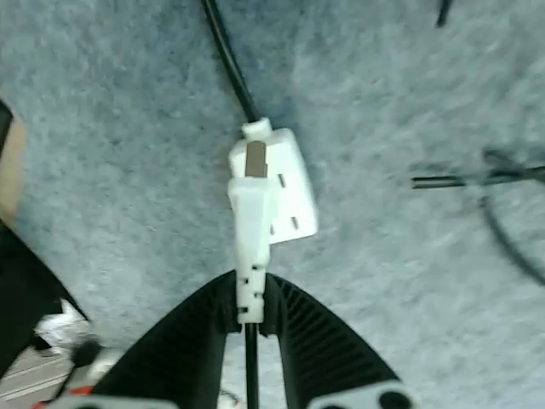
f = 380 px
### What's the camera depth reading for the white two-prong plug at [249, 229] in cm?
12.0 centimeters

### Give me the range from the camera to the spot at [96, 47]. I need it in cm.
15.5 centimeters

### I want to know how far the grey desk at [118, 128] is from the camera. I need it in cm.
17.3 centimeters

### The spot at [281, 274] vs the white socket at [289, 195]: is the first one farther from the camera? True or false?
True

